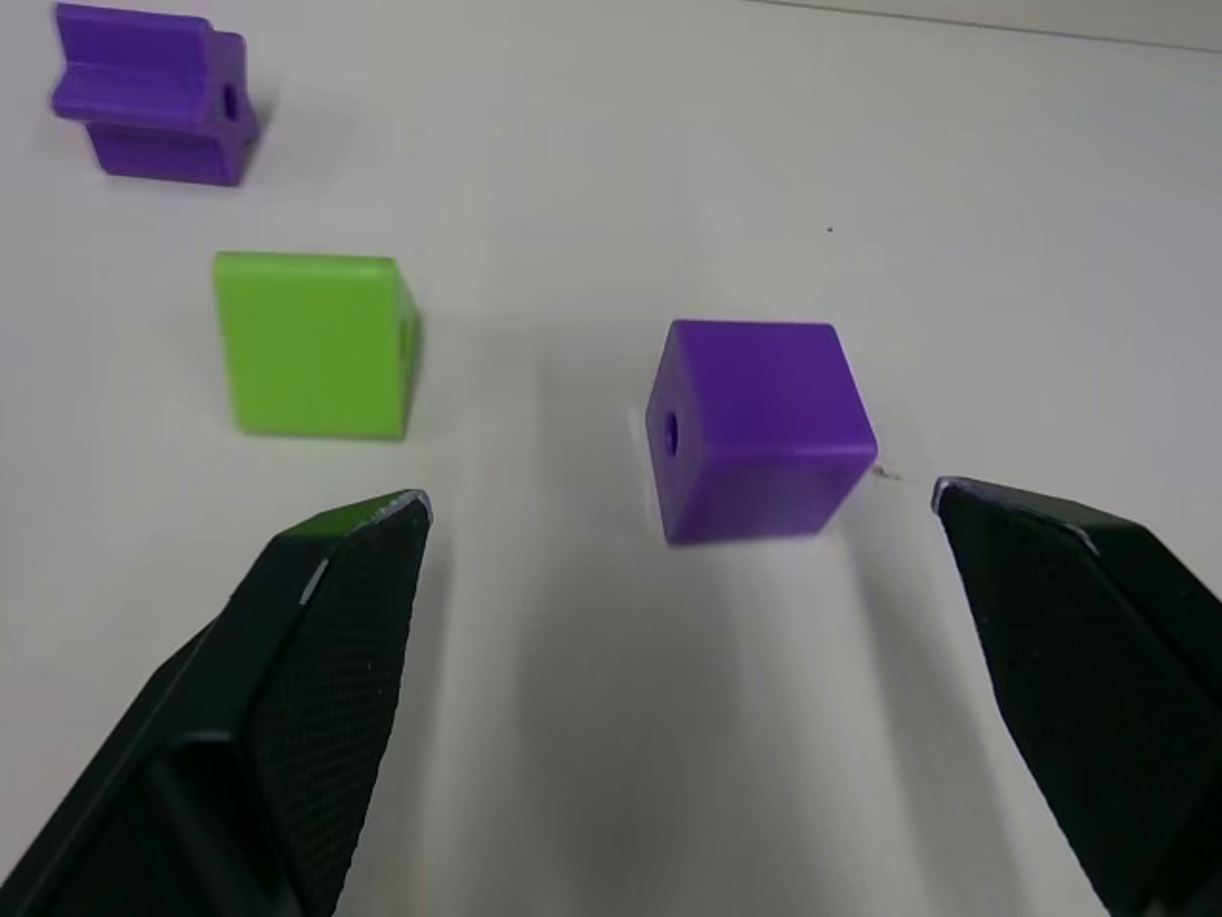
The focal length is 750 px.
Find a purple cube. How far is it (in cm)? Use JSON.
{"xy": [755, 430], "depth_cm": 11.5}
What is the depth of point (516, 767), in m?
0.11
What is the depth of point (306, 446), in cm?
13.8
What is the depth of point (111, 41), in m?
0.15
